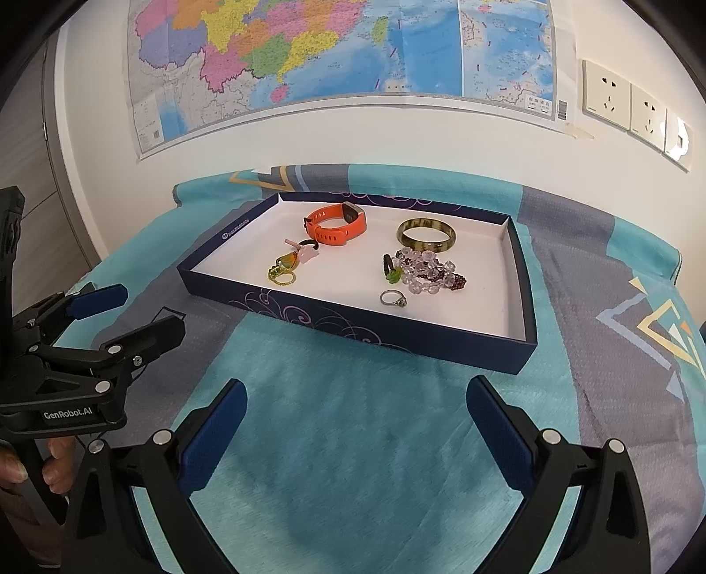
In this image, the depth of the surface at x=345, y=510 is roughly 103 mm.
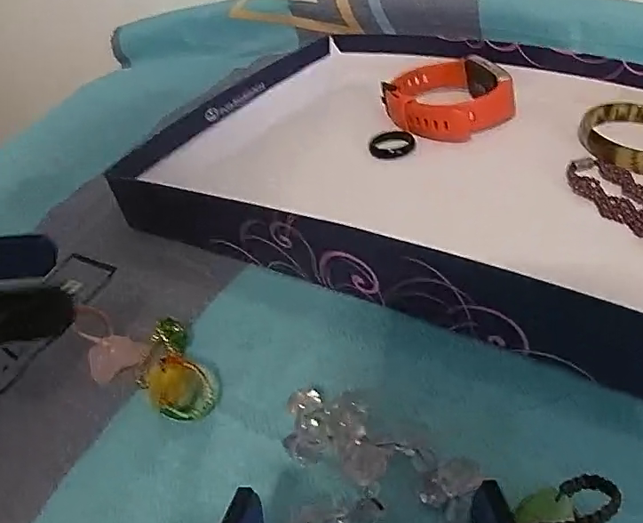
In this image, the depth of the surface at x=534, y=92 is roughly 275 mm.
